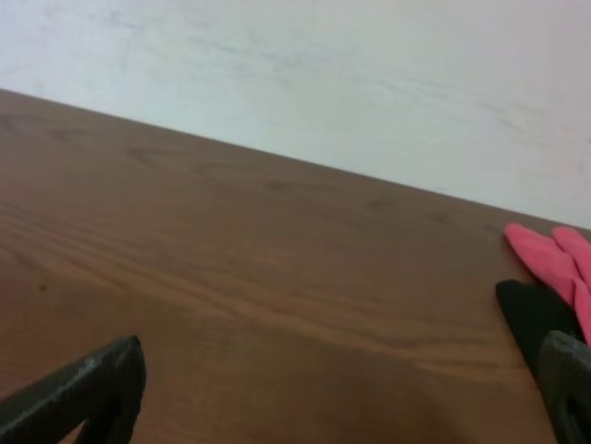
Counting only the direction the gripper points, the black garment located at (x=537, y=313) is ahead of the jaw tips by 25 cm.
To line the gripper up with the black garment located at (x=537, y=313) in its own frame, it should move 19 cm right and 18 cm down.
